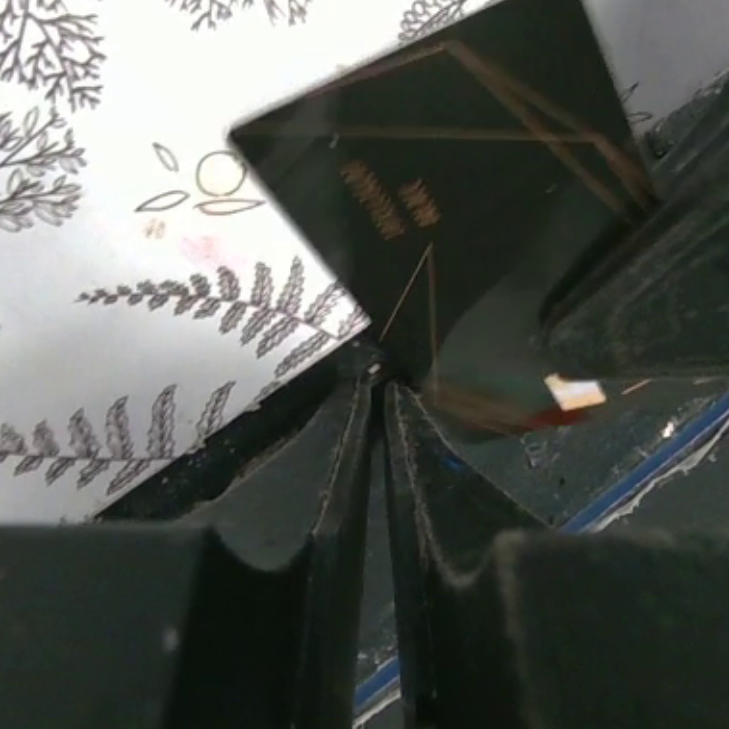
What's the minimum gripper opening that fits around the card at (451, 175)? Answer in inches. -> To grasp the card at (451, 175), the gripper must open about 2.1 in.
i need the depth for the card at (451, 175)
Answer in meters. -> The camera is separated from the card at (451, 175) by 0.124 m.
